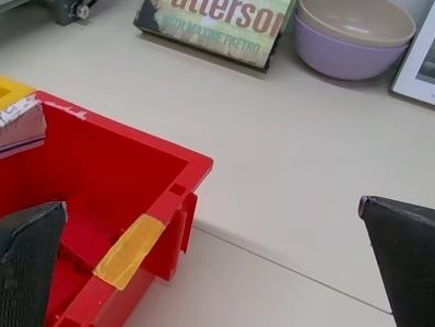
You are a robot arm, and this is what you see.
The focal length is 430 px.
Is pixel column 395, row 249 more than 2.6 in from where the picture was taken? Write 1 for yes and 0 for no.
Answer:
1
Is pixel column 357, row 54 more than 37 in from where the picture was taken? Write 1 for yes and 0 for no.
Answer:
0
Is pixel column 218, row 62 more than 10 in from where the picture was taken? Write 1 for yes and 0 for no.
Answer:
1
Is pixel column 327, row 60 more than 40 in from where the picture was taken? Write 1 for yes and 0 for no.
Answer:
0
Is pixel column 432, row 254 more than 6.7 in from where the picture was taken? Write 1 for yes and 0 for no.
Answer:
0
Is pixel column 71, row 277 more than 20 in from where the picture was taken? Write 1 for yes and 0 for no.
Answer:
0
